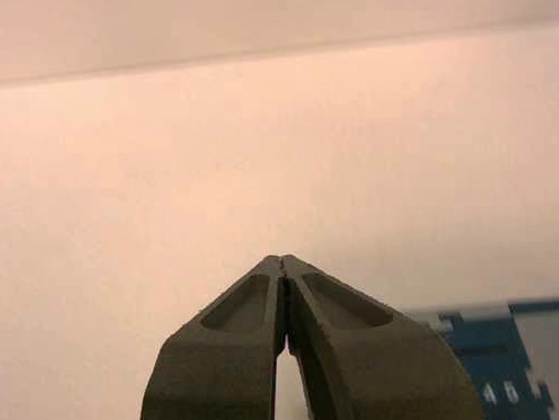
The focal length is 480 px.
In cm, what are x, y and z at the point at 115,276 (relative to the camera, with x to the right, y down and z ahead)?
(-15.1, 6.1, 43.4)

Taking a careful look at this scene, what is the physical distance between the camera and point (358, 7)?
1.844 ft

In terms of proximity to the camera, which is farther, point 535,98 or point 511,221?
point 535,98

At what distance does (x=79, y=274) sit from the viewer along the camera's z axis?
43.2 cm

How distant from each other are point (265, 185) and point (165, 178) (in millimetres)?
103

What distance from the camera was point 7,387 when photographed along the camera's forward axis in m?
0.38

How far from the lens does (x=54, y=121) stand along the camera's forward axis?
0.52m

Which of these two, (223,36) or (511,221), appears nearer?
(511,221)

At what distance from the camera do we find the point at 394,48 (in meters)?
0.61

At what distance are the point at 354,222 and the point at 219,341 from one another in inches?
15.90

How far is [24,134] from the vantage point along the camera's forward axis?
50.4 cm

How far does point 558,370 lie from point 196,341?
0.33m

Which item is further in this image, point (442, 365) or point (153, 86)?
point (153, 86)

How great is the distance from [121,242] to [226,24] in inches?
10.88

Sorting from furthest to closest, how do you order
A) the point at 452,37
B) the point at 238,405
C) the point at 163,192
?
the point at 452,37 → the point at 163,192 → the point at 238,405

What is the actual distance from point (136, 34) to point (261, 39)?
0.483ft

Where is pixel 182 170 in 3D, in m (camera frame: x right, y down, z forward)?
(-0.102, -0.042, 0.496)

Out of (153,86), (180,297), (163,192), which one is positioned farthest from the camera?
(153,86)

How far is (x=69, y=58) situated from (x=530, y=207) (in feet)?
1.73

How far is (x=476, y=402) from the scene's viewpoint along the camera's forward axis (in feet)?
0.24

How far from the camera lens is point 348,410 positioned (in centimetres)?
8.0

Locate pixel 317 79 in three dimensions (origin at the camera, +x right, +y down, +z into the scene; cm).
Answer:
(4.4, -15.7, 57.2)

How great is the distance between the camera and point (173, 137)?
514mm
